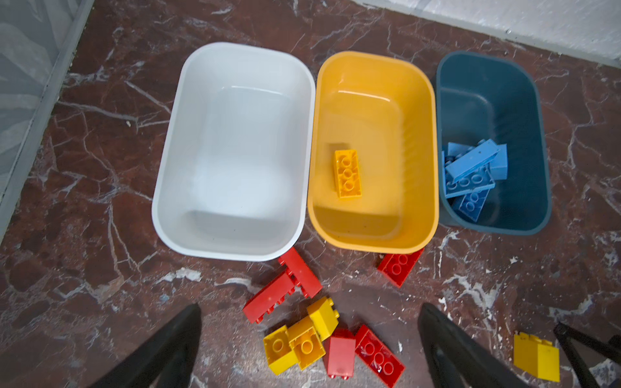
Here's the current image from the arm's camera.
Question: If someone said the camera shows the yellow lego located at [535, 354] on the gripper's left, would you agree or disagree?
Answer: Disagree

Question: Suppose a bug flipped the camera feed horizontally. Would the yellow brick located at [322, 314] then show up to the left or right of the yellow lego located at [535, 354]?
Answer: Right

